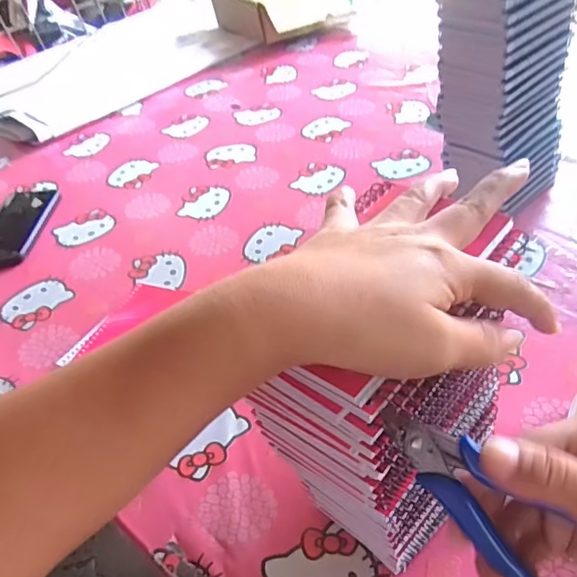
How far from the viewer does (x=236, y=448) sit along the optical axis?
1.485ft

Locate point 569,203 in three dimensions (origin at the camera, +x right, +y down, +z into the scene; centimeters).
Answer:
(37.9, -11.3, 65.0)

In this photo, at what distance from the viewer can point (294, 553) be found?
36.3 cm

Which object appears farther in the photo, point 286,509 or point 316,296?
point 286,509

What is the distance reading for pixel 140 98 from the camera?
1.133 m

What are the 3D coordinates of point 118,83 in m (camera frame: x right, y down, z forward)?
(-0.314, -0.379, 1.168)

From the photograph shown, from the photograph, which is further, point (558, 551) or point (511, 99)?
point (511, 99)

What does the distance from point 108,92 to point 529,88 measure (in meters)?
0.844

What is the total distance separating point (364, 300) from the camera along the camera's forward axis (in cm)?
17.7

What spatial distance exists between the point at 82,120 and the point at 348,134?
491 mm

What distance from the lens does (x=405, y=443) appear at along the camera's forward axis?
0.631 ft

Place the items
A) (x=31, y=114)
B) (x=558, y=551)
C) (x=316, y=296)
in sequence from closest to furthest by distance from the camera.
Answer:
(x=316, y=296) < (x=558, y=551) < (x=31, y=114)

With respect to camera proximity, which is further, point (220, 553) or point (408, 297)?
point (220, 553)

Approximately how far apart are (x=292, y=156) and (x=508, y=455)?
0.733 m

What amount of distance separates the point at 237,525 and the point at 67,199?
2.040 feet

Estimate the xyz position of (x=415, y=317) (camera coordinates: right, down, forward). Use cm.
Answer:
(4.7, 1.1, 18.0)

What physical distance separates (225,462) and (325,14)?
1.067 metres

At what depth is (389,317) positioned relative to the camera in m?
0.178

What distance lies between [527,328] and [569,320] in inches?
1.85

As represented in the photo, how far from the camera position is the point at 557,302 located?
20.05 inches

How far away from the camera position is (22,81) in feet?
3.903

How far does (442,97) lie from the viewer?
0.607m

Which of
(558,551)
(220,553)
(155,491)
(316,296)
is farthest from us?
(155,491)
